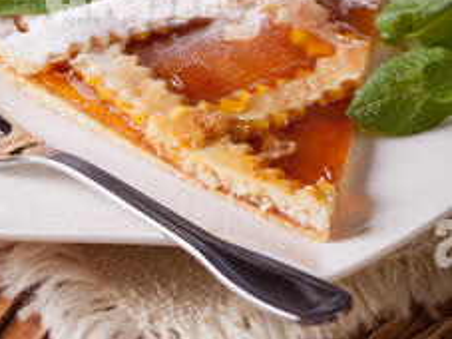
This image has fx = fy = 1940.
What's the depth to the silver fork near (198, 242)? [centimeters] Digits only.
45

